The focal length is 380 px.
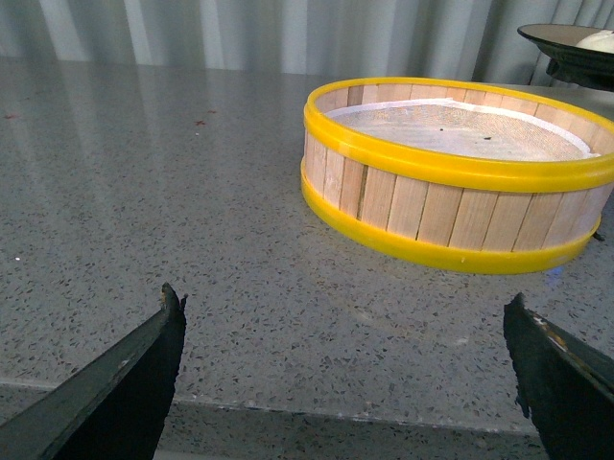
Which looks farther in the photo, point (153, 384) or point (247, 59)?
point (247, 59)

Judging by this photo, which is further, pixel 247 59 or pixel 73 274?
pixel 247 59

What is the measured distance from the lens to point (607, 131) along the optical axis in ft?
0.878

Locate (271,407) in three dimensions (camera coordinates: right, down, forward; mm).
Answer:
(-13, 66, 145)

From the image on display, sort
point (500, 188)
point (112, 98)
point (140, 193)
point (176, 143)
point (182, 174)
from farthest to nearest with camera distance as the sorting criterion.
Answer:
point (112, 98), point (176, 143), point (182, 174), point (140, 193), point (500, 188)

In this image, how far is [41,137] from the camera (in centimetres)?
38.0

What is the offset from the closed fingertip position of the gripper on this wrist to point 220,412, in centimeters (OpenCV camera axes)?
(-4.2, 4.7, 4.5)

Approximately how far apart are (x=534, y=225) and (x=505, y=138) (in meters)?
0.174

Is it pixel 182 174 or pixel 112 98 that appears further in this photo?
pixel 112 98

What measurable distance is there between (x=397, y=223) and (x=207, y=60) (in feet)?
2.096

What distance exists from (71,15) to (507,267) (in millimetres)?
825

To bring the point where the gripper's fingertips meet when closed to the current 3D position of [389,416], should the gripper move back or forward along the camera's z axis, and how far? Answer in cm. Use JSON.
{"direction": "forward", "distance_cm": 4.2}

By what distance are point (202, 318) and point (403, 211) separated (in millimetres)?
121

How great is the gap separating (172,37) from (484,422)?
2.576ft

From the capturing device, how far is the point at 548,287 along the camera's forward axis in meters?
0.213

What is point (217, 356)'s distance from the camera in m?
0.164

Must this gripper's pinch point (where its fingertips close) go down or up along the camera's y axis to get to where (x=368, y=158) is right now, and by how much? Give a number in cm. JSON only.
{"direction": "up", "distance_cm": 6.4}

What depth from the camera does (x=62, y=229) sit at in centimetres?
24.2

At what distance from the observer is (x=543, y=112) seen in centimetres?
33.0

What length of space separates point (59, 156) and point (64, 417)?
351 mm

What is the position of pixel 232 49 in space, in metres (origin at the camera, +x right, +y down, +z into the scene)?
(-0.138, -0.347, 0.708)

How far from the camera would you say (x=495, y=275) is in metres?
0.220

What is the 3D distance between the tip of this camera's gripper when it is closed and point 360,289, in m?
0.105

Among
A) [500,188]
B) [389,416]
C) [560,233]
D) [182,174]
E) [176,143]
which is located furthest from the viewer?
[176,143]

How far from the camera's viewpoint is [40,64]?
70.8 cm

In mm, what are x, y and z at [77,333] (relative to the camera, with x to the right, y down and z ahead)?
(-104, 44, 172)

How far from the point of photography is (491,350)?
173 millimetres
